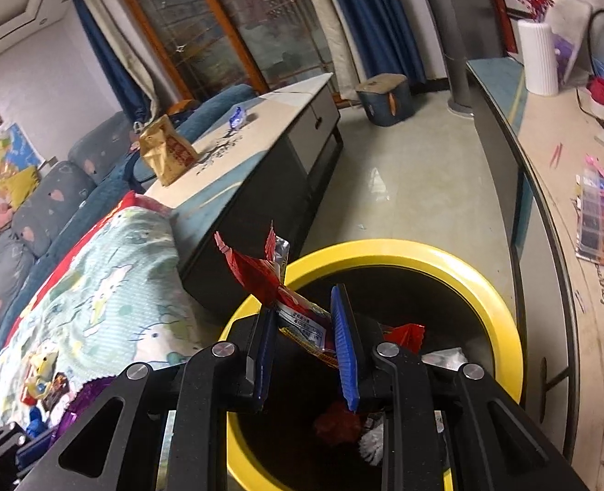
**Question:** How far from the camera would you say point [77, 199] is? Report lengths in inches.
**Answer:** 81.2

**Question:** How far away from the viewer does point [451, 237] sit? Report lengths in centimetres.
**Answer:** 83.5

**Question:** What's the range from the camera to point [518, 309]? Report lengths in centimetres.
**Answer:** 51.1

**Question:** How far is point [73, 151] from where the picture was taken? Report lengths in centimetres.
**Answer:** 212.2

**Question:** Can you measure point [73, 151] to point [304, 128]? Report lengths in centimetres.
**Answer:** 266.6

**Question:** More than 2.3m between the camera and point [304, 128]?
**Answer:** No.

